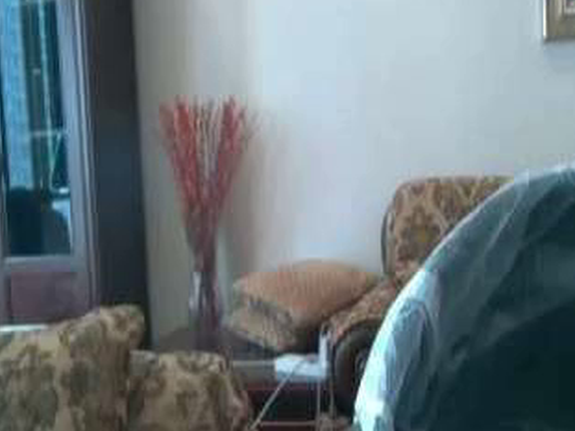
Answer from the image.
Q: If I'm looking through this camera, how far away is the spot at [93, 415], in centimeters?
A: around 124.1 centimeters
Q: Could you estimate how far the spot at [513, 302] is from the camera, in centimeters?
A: around 23.1 centimeters
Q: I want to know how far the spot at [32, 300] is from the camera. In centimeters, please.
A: around 261.2 centimeters
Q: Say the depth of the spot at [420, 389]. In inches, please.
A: around 8.2 inches
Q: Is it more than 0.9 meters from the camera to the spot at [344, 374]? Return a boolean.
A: true
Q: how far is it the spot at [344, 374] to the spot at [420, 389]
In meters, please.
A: around 1.577 meters
